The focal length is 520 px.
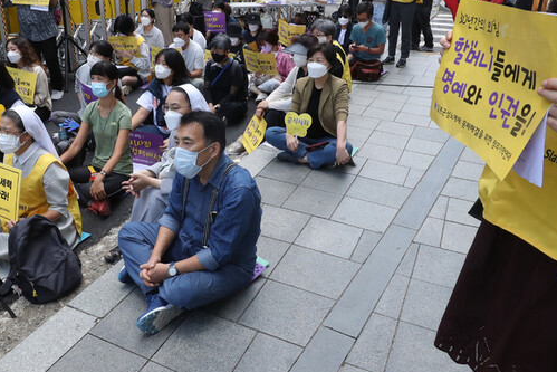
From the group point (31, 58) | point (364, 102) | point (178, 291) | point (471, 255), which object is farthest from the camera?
point (364, 102)

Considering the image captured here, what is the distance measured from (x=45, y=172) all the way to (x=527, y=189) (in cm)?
350

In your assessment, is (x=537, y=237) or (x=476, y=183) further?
(x=476, y=183)

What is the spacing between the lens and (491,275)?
1.89 metres

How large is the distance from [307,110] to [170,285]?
2910mm

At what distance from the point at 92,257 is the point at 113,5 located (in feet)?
24.3

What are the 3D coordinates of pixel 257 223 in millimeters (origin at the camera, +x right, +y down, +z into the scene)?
(-146, 233, 3326)

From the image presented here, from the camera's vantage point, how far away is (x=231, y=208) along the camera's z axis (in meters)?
3.13

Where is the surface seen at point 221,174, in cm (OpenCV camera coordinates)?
(-36, -8, 325)

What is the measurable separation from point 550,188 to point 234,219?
1.92 meters

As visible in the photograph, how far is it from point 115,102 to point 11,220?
5.72ft

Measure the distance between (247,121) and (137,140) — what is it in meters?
2.99

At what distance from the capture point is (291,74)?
6050mm

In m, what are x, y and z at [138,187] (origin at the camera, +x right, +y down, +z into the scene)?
(-1.11, 0.00, 4.04)

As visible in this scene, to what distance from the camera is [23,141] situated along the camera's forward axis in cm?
395

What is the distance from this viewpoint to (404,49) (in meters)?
9.95

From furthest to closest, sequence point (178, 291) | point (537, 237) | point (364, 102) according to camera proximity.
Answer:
point (364, 102)
point (178, 291)
point (537, 237)

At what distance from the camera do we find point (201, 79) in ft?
23.0

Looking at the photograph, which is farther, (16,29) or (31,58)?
(16,29)

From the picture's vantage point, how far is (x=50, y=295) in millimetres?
3555

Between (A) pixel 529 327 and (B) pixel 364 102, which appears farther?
(B) pixel 364 102

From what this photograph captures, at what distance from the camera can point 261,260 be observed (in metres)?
3.84

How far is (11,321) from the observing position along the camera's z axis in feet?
11.1
